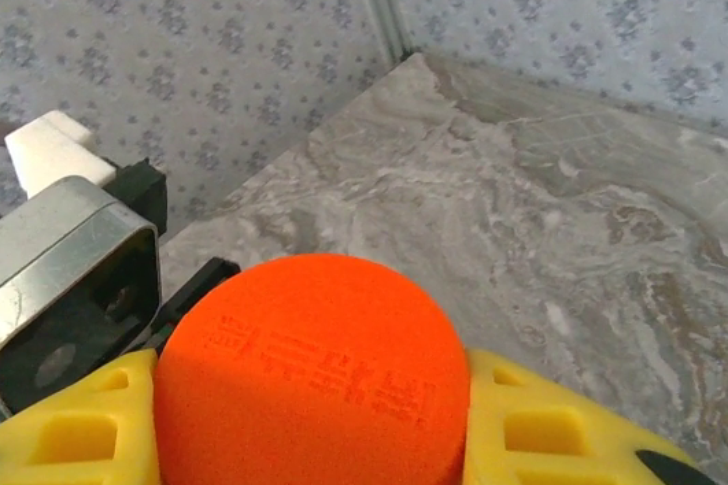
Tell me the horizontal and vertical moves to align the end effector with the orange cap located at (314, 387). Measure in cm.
right by 0 cm, then up by 1 cm
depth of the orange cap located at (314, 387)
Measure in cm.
8 cm
